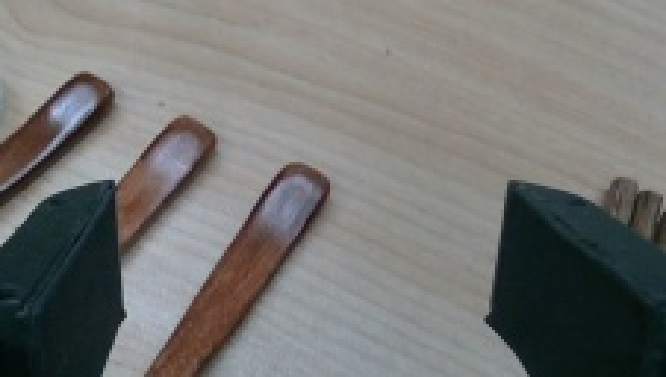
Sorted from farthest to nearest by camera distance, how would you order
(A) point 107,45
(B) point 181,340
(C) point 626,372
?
(A) point 107,45 > (B) point 181,340 > (C) point 626,372

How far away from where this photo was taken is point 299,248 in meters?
0.177

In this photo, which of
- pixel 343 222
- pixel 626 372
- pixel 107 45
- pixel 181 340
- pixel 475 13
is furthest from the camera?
pixel 475 13

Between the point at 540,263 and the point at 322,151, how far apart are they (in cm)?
10.9

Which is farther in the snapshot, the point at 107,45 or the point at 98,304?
the point at 107,45

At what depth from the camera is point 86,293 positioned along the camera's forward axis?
82 mm

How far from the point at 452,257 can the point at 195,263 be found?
0.070 m

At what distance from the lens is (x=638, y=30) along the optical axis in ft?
0.779

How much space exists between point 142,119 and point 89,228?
0.116 meters

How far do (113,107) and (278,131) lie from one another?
5.2 cm

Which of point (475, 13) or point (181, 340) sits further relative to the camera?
point (475, 13)

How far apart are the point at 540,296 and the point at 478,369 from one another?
7.9 centimetres

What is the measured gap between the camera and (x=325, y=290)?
0.171 metres

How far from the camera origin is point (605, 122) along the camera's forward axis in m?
0.213

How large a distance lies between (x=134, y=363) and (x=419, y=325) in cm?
7.3

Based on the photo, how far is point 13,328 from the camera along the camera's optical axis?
64 millimetres

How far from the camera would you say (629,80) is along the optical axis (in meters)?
0.224

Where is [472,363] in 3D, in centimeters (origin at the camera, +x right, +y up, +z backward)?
(3.4, -4.4, -16.6)

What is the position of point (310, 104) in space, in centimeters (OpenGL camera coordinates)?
(-0.8, 2.7, -20.3)

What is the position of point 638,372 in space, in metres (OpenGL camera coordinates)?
(0.033, -0.020, -0.074)

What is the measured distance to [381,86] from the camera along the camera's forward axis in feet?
0.691

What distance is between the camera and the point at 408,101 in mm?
208
